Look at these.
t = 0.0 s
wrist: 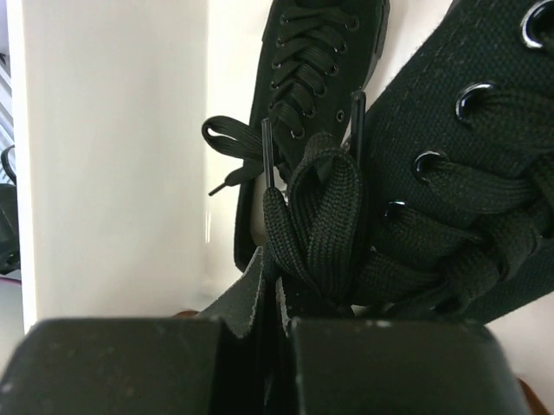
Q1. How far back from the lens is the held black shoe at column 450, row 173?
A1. approximately 107mm

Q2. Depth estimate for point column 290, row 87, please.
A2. approximately 222mm

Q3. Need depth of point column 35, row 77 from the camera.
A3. approximately 165mm

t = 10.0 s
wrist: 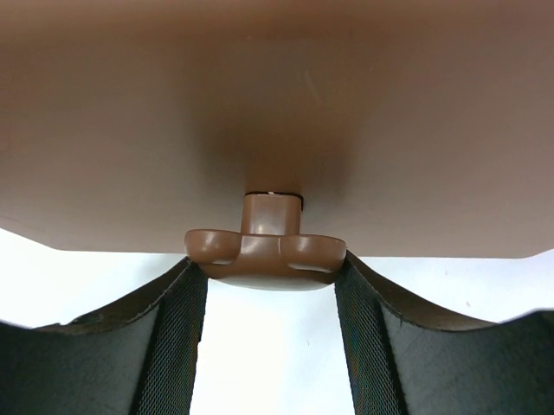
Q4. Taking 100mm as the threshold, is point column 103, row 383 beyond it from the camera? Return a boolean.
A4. false

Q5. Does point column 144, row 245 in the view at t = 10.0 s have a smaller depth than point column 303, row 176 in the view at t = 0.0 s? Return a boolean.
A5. false

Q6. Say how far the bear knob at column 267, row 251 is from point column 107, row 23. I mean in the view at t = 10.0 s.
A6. approximately 76mm

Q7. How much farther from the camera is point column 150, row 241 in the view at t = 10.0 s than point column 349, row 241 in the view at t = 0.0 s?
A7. 87mm

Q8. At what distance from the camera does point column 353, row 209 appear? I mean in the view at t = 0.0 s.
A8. approximately 105mm

